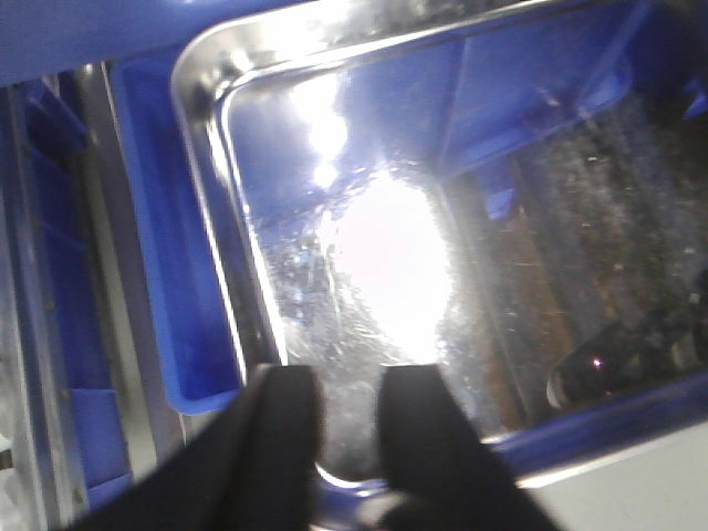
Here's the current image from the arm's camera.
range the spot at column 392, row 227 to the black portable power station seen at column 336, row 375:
Not in view.
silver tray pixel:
column 197, row 123
